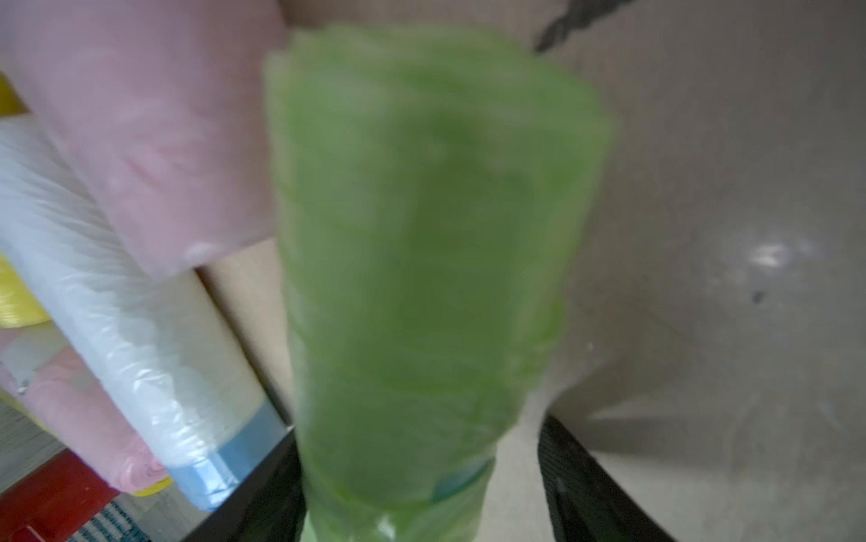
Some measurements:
1. If the photo were rotated 90 degrees clockwise, which would be further right: the pink roll near [136, 80] or the white roll near [154, 341]? Format: JSON
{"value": "the pink roll"}
2. In top-left-origin pixel coordinates, is the y of the white roll near [154, 341] minus the y of the pink roll near [136, 80] positive or negative? Format: JSON
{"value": "positive"}
3. Is the white roll near [154, 341] lost if only the right half of the frame is kept? Format: JSON
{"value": "yes"}
4. Would the centre of the photo get closer to the white roll near [154, 341] if the white roll near [154, 341] were nudged slightly leftward? Format: JSON
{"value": "no"}
